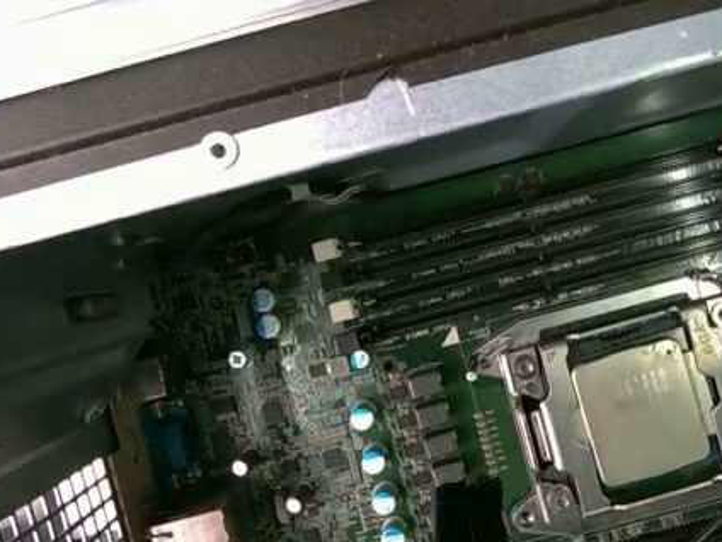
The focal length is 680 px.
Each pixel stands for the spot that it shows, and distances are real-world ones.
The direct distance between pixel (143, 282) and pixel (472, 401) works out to 114 millimetres.
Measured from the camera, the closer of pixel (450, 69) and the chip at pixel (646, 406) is pixel (450, 69).
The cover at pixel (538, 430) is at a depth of 225 millimetres.
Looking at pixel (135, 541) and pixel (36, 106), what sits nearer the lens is pixel (36, 106).
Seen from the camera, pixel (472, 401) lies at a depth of 233 millimetres.
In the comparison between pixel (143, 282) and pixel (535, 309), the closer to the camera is pixel (143, 282).
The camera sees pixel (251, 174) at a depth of 87 millimetres.
